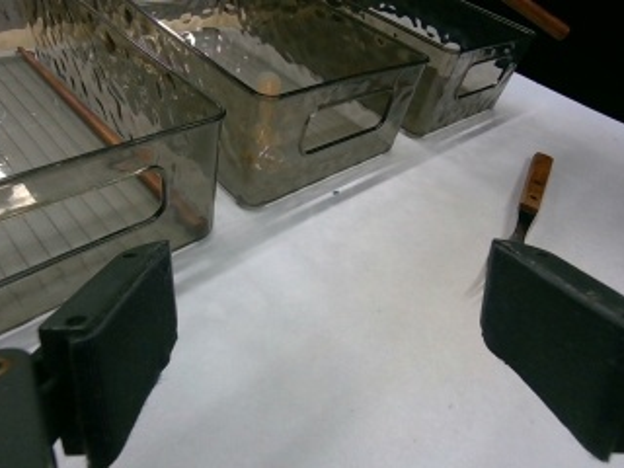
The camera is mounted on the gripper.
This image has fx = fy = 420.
The spot at (486, 77) appears at a camera distance of 39 centimeters.
Measured from the camera, the spot at (221, 92) sits behind the spot at (615, 394) by 16 centimeters.
Measured from the camera, the spot at (375, 22) is 35 centimeters away.
Measured from the camera, the spot at (2, 217) is 14 centimeters away.
